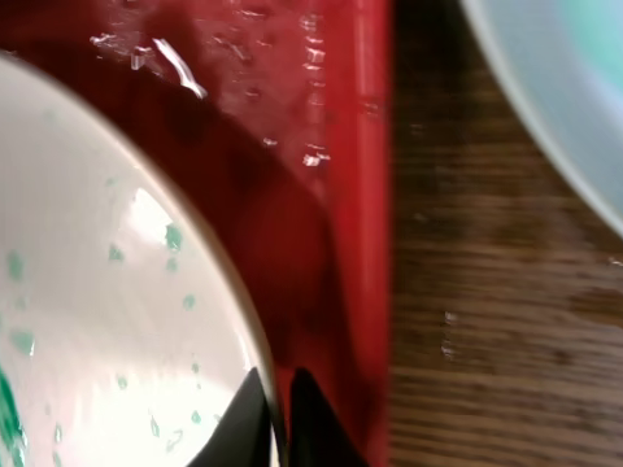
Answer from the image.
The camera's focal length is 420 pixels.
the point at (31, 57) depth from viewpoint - 4in
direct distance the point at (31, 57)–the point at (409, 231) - 4in
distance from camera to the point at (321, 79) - 3in
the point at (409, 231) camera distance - 3in
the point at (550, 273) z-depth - 3in
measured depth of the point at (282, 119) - 3in
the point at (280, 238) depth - 4in
